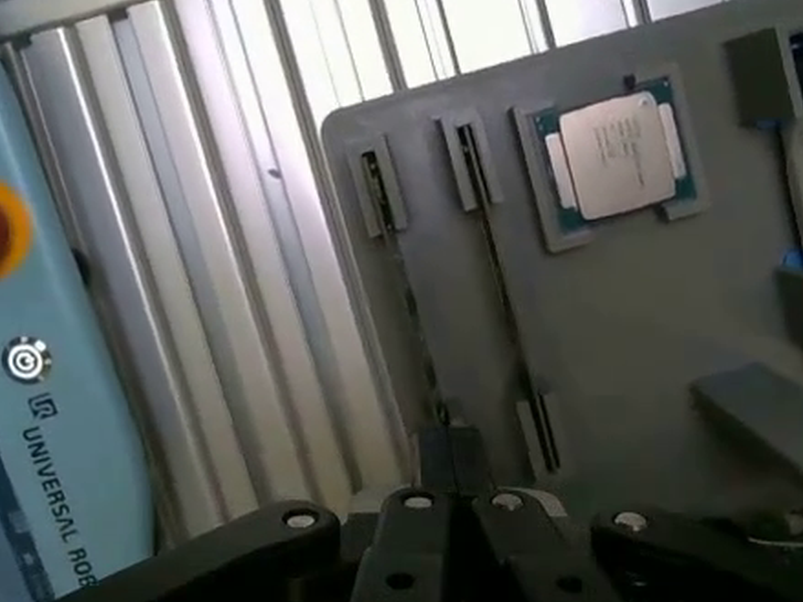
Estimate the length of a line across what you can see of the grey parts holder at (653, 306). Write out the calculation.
Real span: about 19.4 cm
Edges: (570, 46), (691, 504)
Span in the image = sqrt((691 - 570)^2 + (504 - 46)^2) = 474 px
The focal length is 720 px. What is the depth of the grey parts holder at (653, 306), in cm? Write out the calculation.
Depth = focal length * real span / span in the image = 720 * 19.4 / 474 = 29.5 cm
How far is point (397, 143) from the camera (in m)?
0.283
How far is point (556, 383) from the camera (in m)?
0.292
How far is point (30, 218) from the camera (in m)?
0.251
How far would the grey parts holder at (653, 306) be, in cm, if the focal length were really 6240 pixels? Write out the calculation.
Depth = focal length * real span / span in the image = 6240 * 19.4 / 474 = 255.4 cm
